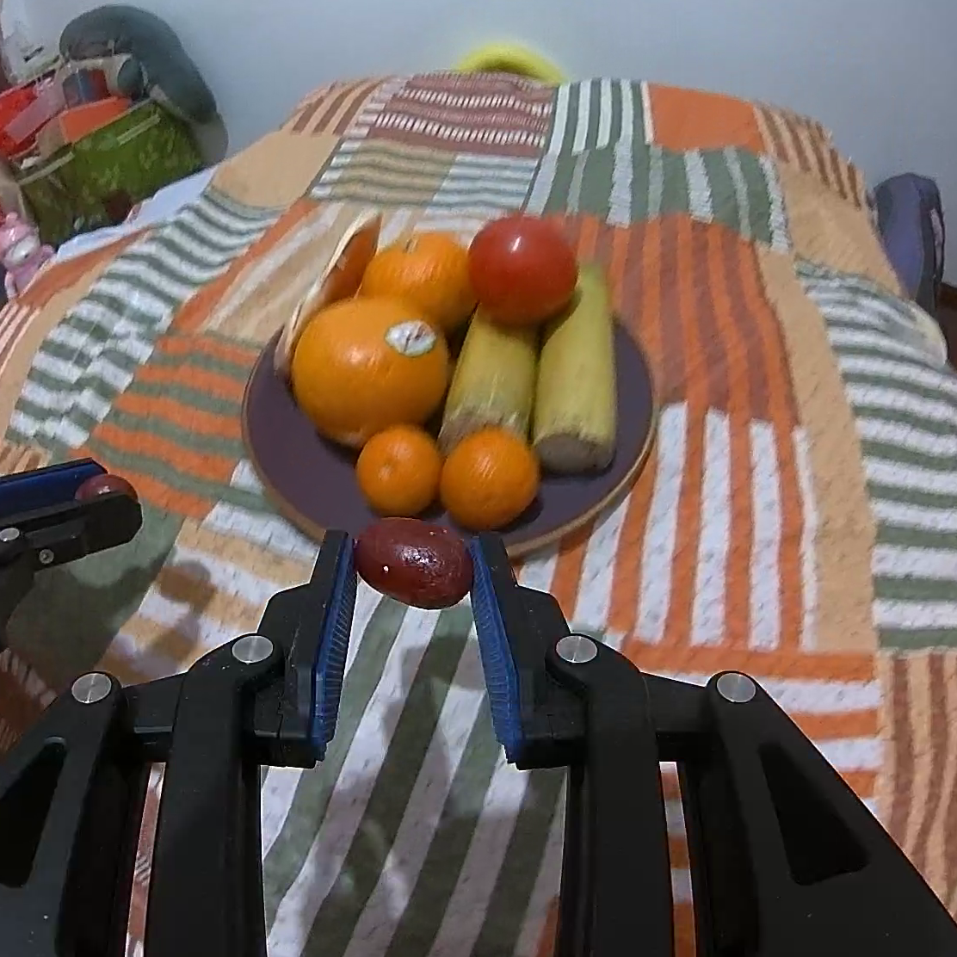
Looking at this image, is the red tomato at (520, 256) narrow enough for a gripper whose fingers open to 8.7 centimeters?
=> Yes.
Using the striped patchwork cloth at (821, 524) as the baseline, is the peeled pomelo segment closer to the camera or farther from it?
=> farther
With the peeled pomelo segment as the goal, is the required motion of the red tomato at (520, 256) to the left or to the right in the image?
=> left
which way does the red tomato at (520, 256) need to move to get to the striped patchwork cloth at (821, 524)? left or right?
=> right
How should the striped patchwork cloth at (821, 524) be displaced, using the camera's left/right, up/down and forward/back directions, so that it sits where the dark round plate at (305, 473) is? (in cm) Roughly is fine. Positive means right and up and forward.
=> -22, 2, 5
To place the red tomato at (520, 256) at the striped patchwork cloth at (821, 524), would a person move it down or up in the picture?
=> down
